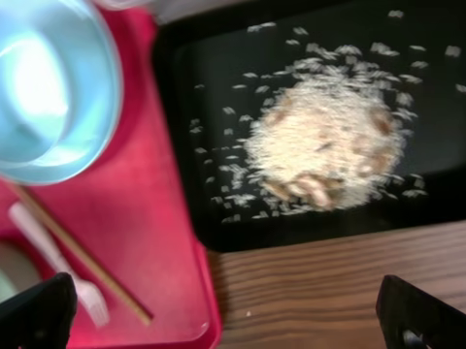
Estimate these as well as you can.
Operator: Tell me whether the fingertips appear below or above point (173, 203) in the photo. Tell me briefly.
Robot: In the photo, the fingertips are below point (173, 203).
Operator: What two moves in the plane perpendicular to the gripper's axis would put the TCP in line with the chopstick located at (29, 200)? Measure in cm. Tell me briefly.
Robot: Go 20.1 cm to the left and 8.5 cm down.
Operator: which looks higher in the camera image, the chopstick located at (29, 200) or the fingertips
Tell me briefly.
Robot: The chopstick located at (29, 200) is higher in the camera image.
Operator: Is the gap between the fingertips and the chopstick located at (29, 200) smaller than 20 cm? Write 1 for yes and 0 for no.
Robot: 0
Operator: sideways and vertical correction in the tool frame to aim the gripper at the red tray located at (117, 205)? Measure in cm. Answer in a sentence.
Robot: Move the gripper 10.8 cm to the left and 8.6 cm down.
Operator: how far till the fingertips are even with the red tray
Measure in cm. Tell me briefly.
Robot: Around 19.8 cm forward.
